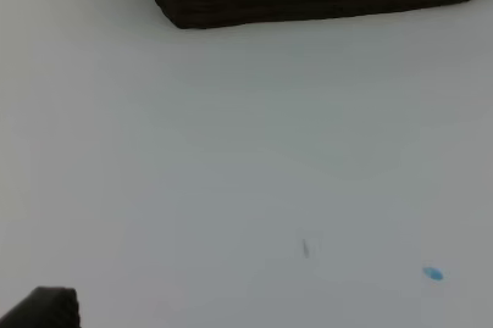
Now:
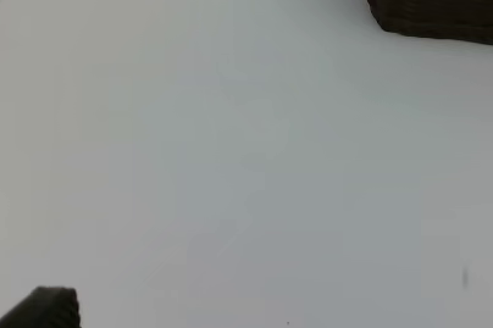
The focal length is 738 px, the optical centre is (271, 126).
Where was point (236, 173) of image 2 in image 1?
[59, 209]
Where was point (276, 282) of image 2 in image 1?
[125, 308]
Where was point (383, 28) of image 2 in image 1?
[179, 26]
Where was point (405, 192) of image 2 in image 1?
[234, 182]
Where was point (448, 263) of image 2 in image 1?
[289, 241]
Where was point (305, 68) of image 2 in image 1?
[109, 84]
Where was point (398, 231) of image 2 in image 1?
[235, 222]
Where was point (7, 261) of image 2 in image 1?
out of view
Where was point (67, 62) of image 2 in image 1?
out of view
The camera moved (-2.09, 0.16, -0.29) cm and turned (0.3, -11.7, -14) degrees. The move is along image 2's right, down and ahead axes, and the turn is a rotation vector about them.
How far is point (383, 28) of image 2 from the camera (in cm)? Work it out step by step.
In image 1: (179, 26)
Lens distortion: small
Corrected for the turn = (179, 26) rotated by (-0.3, 11.7, 14) degrees = (355, 29)
Parallax in x = 355 − 383 = -28 px
Pixels from centre = 355 − 271 = 84 px
Depth = (focal length × move right − pixels from centre × move ahead) ÷ parallax = (738 × (-2.09) − 84 × (-0.29)) ÷ (-28) = (-1542.42 − (-24.36)) ÷ (-28) = -1518.06 ÷ (-28) = 54.2 cm
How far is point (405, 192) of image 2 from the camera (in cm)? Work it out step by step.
In image 1: (234, 182)
Lens distortion: small
Corrected for the turn = (234, 182) rotated by (-0.3, 11.7, 14) degrees = (371, 194)
Parallax in x = 371 − 405 = -34 px
Pixels from centre = 371 − 271 = 100 px
Depth = (focal length × move right − pixels from centre × move ahead) ÷ parallax = (738 × (-2.09) − 100 × (-0.29)) ÷ (-34) = (-1542.42 − (-29)) ÷ (-34) = -1513.42 ÷ (-34) = 44.5 cm
